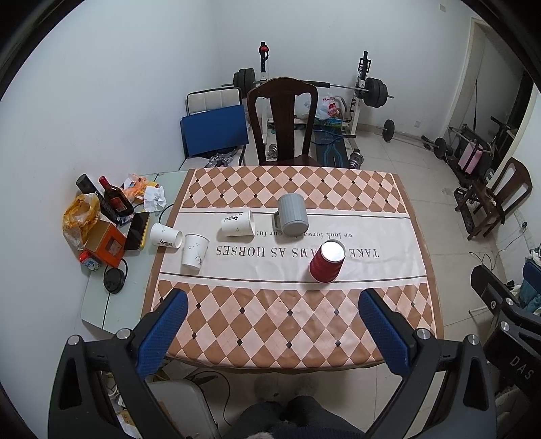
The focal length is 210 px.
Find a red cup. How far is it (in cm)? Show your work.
Pixel: (327, 261)
Opposite edges: (314, 254), (341, 267)
Apparent size = sqrt((341 - 314)**2 + (267 - 254)**2) = 30 px
Actual size ~ 6.9 cm
Distance = focal length * actual size / apparent size = 210 * 6.9 / 30 = 48.3 cm
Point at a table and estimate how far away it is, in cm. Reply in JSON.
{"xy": [291, 324], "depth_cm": 45.6}
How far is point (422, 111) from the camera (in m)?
1.807
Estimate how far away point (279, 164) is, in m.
1.249
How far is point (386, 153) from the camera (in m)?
1.971
